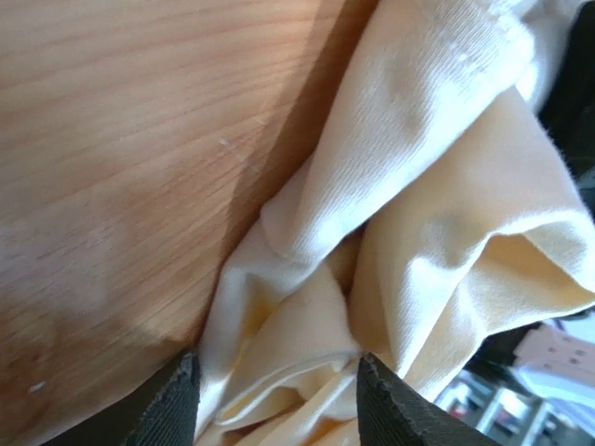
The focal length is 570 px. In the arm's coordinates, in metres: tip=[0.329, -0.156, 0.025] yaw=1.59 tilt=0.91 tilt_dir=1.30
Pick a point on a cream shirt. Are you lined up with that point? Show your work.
Cream shirt: at (448, 234)
Going straight down, the gripper lands at: (275, 365)
Gap right in the picture ≈ 0.036 m
Gap up in the picture ≈ 0.039 m
Picture right, in the arm's axes = (cos(yaw), sin(yaw)) = (cos(1.59), sin(1.59)) = (-0.019, 1.000)
Picture up, in the arm's axes = (-sin(yaw), cos(yaw)) = (-1.000, -0.019)
Move = gap right × picture right + gap up × picture up = 0.036 × (-0.019, 1.000) + 0.039 × (-1.000, -0.019) = (-0.040, 0.035) m
Target = tip + move = (0.329, -0.156) + (-0.040, 0.035) = (0.289, -0.121) m
Length of the move = √((-0.040)² + 0.035²) = 0.053 m
Lined up (within 0.02 m)? 0.053 ≥ 0.02, so no
